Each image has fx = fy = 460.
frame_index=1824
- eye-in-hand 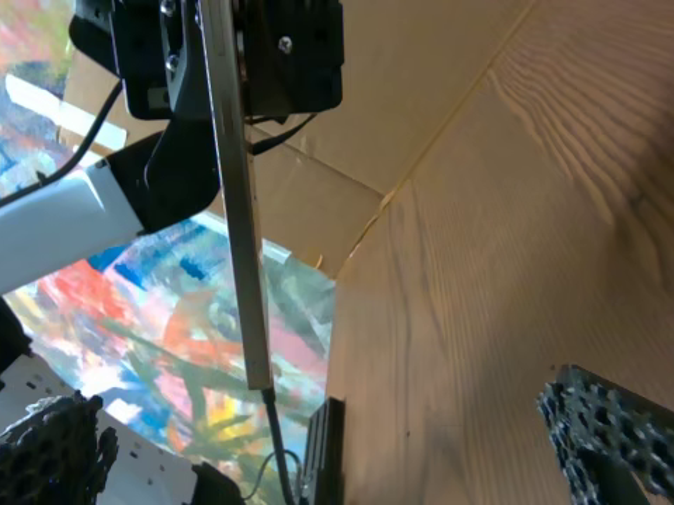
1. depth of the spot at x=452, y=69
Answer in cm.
72 centimetres
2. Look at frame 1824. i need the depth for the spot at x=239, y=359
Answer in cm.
113 centimetres
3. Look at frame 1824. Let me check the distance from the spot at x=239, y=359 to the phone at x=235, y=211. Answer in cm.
106 centimetres
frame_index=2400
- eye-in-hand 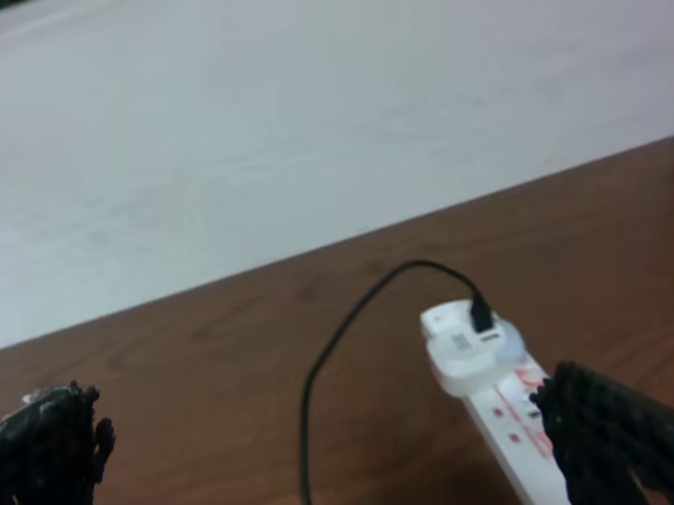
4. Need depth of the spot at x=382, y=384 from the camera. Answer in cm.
42 centimetres
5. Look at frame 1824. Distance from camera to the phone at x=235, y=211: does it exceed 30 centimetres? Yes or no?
No
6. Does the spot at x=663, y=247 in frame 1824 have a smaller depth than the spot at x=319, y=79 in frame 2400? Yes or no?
Yes
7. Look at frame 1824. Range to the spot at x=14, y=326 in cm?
34 centimetres
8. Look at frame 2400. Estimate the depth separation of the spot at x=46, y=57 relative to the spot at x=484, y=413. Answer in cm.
10 centimetres
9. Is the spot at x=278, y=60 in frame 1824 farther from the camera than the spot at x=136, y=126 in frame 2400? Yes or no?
No
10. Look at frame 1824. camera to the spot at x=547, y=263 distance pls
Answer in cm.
38 centimetres
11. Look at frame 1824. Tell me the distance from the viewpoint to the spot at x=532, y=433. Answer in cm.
9 centimetres
